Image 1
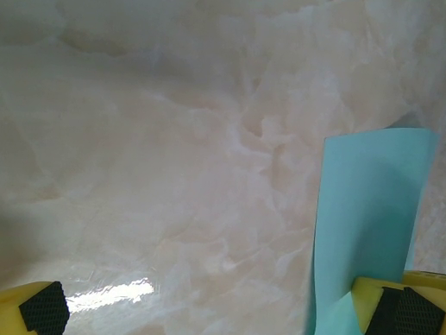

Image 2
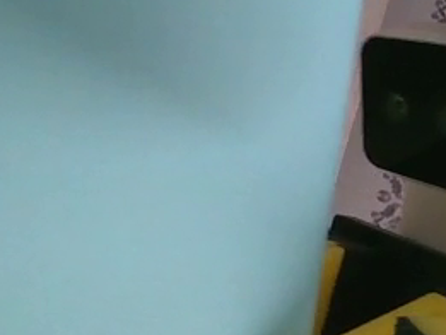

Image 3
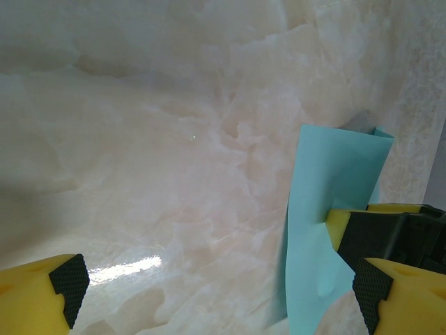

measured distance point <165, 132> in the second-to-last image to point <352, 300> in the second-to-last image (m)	0.11
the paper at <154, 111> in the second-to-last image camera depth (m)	0.10
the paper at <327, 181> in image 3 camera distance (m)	0.24
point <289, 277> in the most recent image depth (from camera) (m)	0.23
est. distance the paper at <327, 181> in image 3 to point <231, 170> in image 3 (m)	0.12
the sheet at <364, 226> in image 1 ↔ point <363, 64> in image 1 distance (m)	0.12
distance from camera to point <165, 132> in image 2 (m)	0.10
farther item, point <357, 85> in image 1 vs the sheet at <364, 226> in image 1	sheet at <364, 226> in image 1
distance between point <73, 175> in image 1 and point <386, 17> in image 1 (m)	0.19
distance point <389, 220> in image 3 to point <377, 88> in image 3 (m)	0.14
